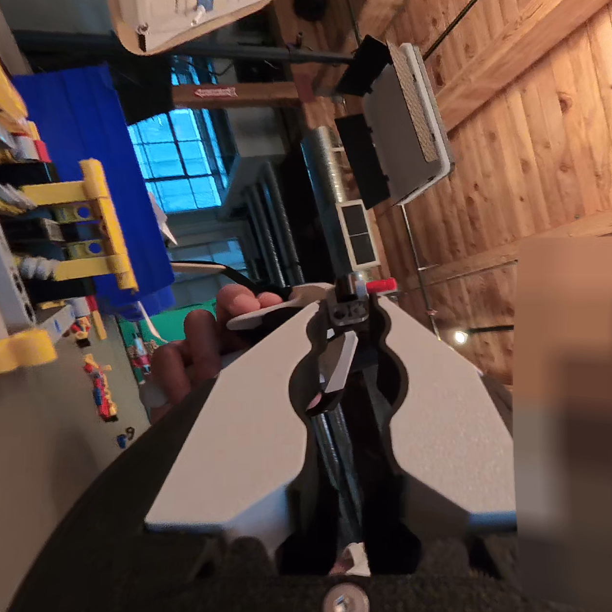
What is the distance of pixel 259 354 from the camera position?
0.10m

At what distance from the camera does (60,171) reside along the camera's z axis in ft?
1.69

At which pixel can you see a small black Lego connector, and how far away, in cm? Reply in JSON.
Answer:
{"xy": [348, 313], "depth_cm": 14.5}

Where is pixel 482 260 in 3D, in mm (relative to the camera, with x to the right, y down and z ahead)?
(1402, -337, 2911)

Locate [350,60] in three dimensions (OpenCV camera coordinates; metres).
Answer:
(0.109, -0.521, 0.885)

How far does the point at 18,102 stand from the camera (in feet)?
0.57

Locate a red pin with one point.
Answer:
(380,285)

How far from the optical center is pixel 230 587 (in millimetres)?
50

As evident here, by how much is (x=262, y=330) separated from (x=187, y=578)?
7.50 inches

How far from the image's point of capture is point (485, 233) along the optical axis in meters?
3.32

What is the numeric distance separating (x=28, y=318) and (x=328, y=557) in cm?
26.6

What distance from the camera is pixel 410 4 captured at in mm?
3597

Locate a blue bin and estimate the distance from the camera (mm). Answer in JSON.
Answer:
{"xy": [104, 134], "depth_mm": 527}

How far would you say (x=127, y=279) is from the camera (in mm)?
196

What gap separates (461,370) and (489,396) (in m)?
0.01

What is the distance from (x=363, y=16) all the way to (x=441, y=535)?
4.54m

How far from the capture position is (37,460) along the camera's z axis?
8.08 inches
